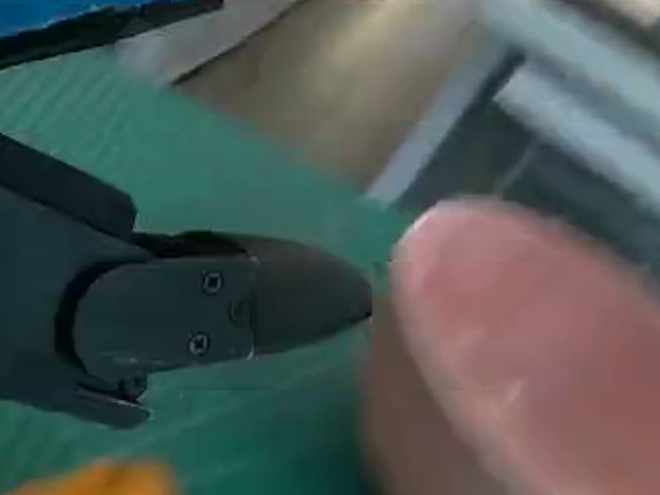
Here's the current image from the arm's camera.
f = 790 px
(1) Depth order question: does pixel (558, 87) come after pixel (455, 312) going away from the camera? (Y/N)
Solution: Y
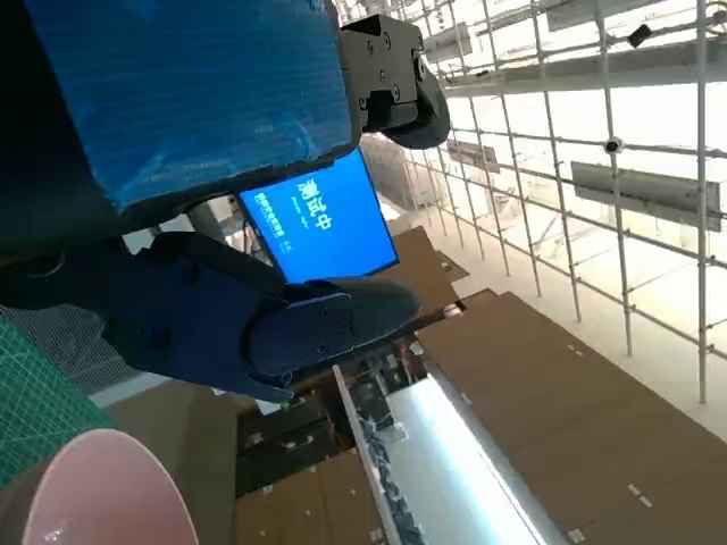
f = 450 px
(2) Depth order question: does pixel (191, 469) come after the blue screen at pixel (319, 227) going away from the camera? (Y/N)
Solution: Y
